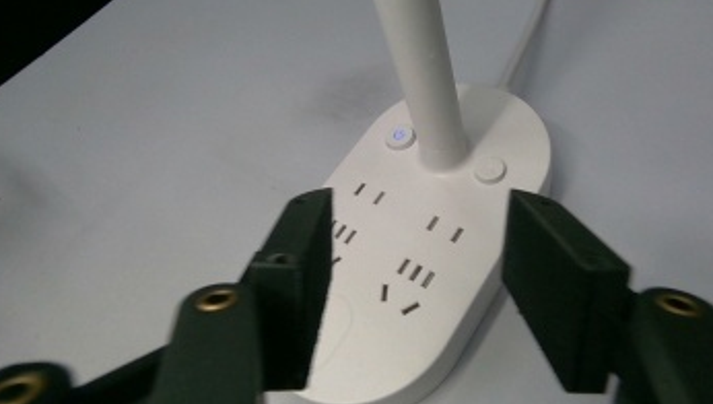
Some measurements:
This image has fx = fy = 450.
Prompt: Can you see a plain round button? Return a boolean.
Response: True

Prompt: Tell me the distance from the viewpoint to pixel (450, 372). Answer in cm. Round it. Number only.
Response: 19

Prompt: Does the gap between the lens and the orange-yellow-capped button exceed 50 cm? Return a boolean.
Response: No orange-yellow-capped button in view.

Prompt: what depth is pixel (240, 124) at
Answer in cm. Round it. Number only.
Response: 33

